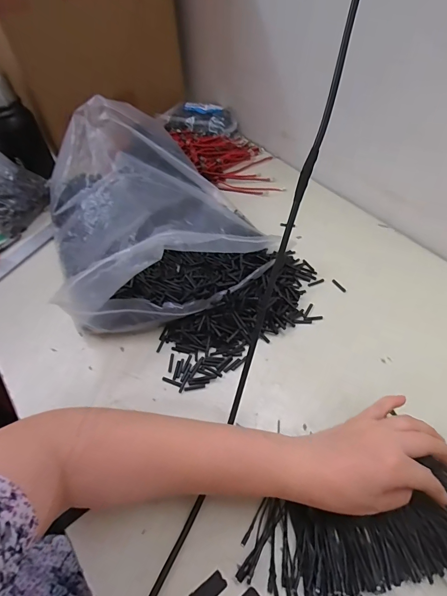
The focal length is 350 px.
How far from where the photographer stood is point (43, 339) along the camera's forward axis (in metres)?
0.47

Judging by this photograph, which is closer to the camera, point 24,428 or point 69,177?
point 24,428

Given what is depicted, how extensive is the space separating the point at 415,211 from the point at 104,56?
0.61 m

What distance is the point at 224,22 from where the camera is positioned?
635mm

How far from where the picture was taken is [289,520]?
1.069ft

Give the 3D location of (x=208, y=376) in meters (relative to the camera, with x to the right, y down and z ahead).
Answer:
(-0.019, 0.096, 0.426)

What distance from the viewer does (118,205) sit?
0.52 metres

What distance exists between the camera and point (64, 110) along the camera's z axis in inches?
25.66

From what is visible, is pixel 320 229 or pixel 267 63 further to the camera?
pixel 267 63

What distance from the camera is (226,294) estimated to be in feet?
1.50

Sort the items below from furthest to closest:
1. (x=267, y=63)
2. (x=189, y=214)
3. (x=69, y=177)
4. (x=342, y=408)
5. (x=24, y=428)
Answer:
(x=267, y=63) → (x=69, y=177) → (x=189, y=214) → (x=342, y=408) → (x=24, y=428)

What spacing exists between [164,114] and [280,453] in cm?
70.8

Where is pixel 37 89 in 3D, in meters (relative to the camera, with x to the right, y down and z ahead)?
(-0.313, -0.352, 0.603)

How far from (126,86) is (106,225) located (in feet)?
1.24

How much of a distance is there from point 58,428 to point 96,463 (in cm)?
4.4

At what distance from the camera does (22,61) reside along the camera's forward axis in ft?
1.88

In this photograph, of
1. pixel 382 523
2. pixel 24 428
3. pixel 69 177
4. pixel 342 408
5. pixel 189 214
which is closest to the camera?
pixel 24 428

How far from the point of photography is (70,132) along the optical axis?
57.0 centimetres

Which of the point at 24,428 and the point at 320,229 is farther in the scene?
the point at 320,229

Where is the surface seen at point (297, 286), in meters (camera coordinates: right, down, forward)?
(0.106, -0.016, 0.499)

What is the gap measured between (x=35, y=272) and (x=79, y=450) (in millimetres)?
367

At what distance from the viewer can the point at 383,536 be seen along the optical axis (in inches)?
12.14

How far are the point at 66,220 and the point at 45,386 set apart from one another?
0.865ft
